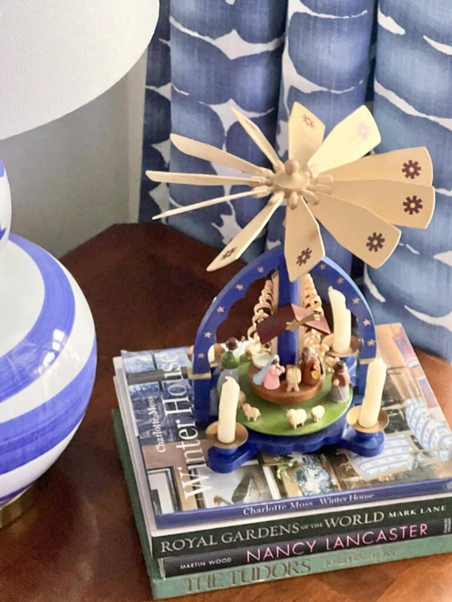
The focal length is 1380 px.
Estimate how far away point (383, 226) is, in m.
1.22
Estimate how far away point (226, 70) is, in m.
1.60
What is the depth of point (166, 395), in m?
1.44
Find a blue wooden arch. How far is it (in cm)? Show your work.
Position in the image: (242, 288)
Edges: (193, 351), (361, 292)
Apparent size = √((361 − 193)² + (351 − 292)²) = 178 px
Physical size ≈ 17.3 cm
Depth = focal length × physical size ÷ apparent size = 1380 × 17.3 ÷ 178 = 134.1 cm
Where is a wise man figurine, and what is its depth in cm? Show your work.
Position in the image: (229, 361)
Edges: (222, 385), (233, 336)
Apparent size = √((233 − 222)² + (385 − 336)²) = 50 px
Physical size ≈ 5.1 cm
Depth = focal length × physical size ÷ apparent size = 1380 × 5.1 ÷ 50 = 140.8 cm
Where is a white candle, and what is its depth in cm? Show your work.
Position in the image: (373, 394)
Edges: (366, 427), (379, 357)
Apparent size = √((379 − 366)² + (427 − 357)²) = 71 px
Physical size ≈ 7.0 cm
Depth = focal length × physical size ÷ apparent size = 1380 × 7.0 ÷ 71 = 136.1 cm
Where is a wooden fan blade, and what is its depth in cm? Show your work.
Position in the image: (214, 201)
Edges: (152, 217), (268, 189)
Apparent size = √((268 − 152)² + (217 − 189)²) = 119 px
Physical size ≈ 10.9 cm
Depth = focal length × physical size ÷ apparent size = 1380 × 10.9 ÷ 119 = 126.4 cm
